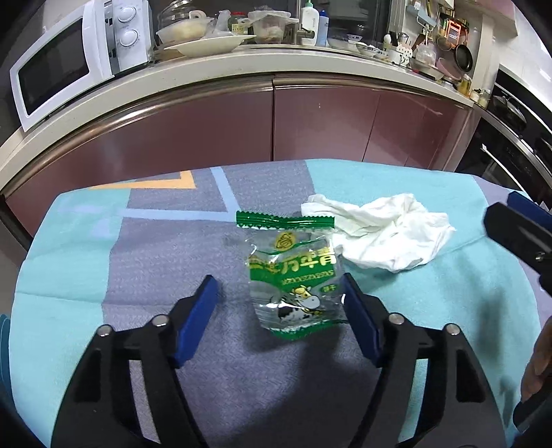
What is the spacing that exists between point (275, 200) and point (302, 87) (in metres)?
0.35

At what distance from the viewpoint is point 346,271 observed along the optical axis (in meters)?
0.13

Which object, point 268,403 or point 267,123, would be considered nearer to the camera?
point 268,403

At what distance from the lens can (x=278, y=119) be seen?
42.2cm

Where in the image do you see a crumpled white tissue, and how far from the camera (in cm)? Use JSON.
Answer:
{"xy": [386, 238], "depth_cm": 12.7}

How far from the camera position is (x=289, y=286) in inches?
3.94

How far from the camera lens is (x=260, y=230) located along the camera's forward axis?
4.66 inches

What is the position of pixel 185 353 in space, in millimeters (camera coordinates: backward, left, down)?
(-64, 35, 49)

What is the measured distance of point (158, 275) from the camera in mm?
121

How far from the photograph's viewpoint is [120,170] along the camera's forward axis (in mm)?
327

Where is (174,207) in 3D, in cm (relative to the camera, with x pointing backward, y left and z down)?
(-15.7, 8.3, -1.3)

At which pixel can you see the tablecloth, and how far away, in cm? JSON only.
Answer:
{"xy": [155, 248], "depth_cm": 13.3}

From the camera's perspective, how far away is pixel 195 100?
313 millimetres

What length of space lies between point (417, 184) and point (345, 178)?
8.6 cm

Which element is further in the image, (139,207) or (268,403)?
(139,207)

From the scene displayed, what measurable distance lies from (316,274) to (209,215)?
9.2cm

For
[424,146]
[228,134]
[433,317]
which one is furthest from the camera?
[424,146]

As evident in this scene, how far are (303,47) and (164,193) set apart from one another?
35.70 inches

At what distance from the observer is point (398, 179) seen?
0.19m
